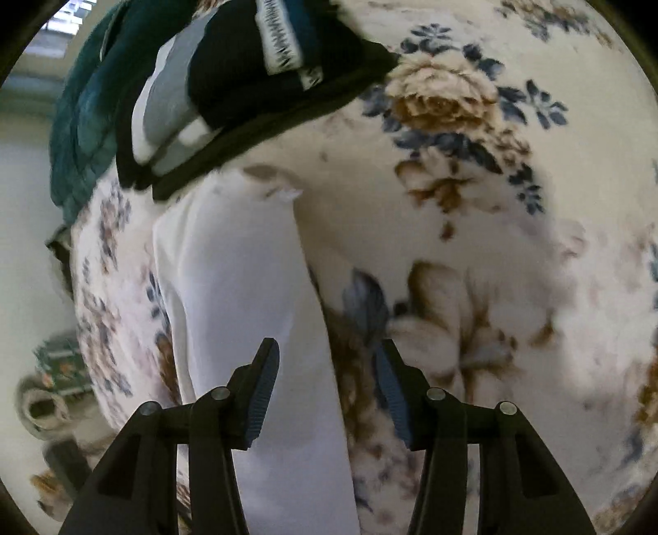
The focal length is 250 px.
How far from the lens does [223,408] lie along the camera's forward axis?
0.067 meters

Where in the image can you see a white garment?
(247, 296)

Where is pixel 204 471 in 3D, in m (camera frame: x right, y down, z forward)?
(-0.030, 0.046, 0.042)

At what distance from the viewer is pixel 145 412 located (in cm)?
6.0

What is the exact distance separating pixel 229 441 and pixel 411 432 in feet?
0.176

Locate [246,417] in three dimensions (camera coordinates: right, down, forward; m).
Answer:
(-0.026, 0.043, 0.067)

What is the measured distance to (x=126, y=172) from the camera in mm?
197

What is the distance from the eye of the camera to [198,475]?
0.130ft

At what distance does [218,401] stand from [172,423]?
0.75 inches

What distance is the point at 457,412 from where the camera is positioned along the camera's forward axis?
0.203 feet

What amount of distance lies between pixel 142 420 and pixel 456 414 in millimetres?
100

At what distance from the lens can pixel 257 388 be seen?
8.3 cm

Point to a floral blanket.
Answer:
(473,198)

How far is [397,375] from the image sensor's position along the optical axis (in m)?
0.085

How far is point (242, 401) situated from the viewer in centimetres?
7.2
